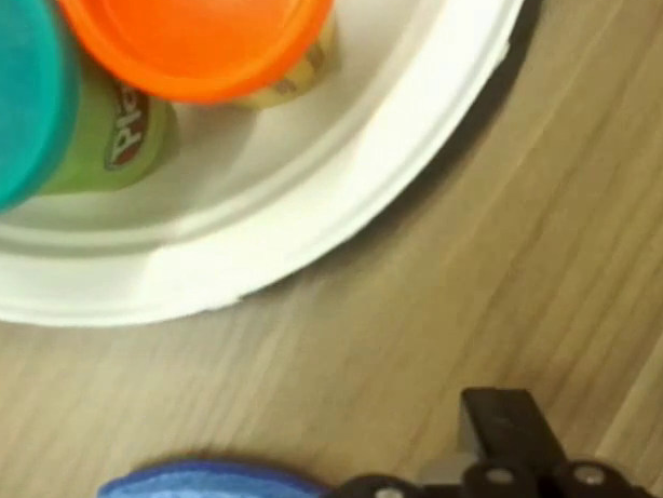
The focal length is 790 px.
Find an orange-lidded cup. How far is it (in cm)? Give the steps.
Position in the image: (202, 17)
Endpoints: (70, 23), (332, 23)
Size in the image = 332 − 70 = 262 px
Real size ≈ 4.6 cm
Distance from the camera = focal length × real size / size in the image = 790 × 4.6 / 262 = 13.9 cm
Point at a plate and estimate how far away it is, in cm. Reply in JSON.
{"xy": [279, 176], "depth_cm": 18.2}
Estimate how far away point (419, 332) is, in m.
0.196
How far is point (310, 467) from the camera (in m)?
0.204
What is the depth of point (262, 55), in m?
0.138
